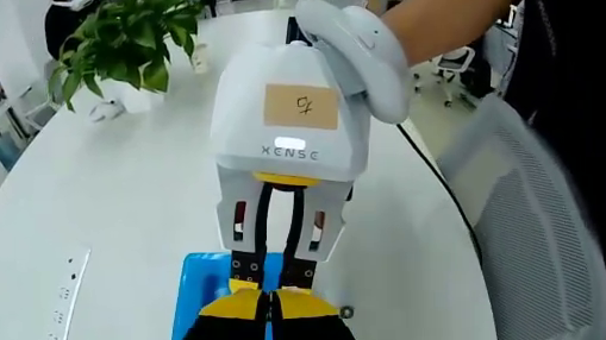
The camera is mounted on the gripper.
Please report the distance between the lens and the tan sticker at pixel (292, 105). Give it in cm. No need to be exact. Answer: Estimated at 9 centimeters.
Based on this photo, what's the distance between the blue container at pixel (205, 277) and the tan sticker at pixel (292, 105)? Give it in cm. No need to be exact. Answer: Somewhere around 25 centimeters.
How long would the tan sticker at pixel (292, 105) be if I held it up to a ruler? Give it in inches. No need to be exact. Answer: Estimated 1 inch.
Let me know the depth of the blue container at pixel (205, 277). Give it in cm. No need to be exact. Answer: 27 centimeters.
